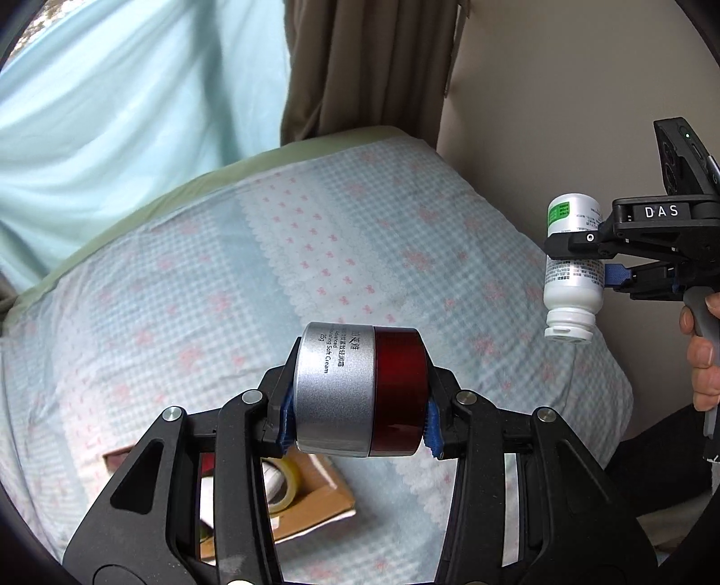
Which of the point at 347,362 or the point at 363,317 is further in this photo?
the point at 363,317

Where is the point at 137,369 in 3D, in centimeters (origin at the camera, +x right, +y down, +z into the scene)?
(-39.1, 16.3, 34.7)

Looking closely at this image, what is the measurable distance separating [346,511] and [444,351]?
0.286 metres

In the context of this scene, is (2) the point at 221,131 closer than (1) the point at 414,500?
No

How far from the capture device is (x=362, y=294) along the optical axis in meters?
0.460

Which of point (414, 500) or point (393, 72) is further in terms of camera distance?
point (393, 72)

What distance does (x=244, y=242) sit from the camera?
49.2 centimetres

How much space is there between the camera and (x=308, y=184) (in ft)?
1.882

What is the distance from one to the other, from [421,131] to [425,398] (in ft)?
2.961

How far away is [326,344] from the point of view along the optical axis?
0.090 m

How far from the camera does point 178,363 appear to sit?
0.368m

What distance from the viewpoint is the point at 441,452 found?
6.3 cm

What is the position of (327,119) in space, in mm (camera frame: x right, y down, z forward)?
(-88, -422, 659)

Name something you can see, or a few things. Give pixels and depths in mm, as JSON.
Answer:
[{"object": "tape roll", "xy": [281, 482], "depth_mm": 275}, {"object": "blue checked cover", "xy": [315, 252], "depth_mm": 493}, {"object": "open cardboard box", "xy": [311, 500], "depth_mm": 266}, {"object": "cream jar", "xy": [360, 389], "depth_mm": 81}]

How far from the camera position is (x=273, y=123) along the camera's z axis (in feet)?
2.580

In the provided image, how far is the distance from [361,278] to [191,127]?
0.688 m

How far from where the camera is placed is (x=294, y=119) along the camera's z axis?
65.7 centimetres

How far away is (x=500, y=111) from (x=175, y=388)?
964 mm
